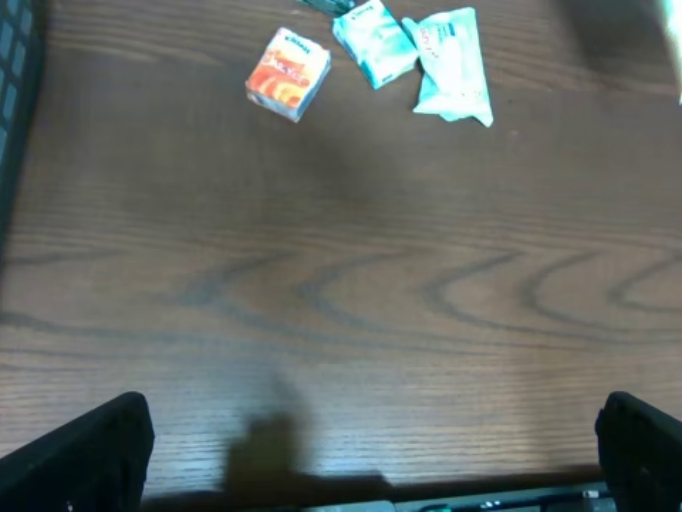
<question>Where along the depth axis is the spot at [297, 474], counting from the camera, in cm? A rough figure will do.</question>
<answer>Approximately 38 centimetres.</answer>
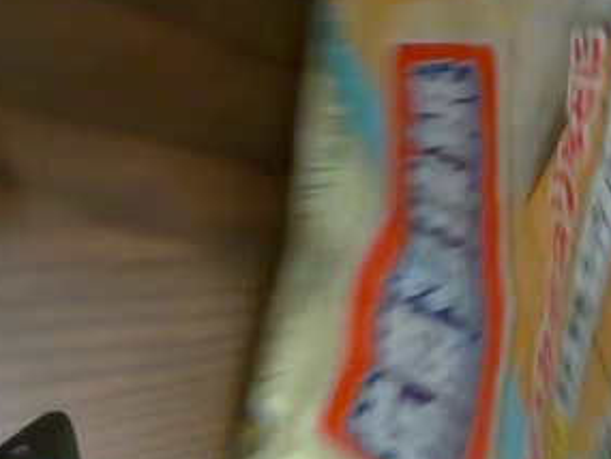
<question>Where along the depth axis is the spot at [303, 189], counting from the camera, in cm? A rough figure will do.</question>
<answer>Approximately 17 centimetres.</answer>
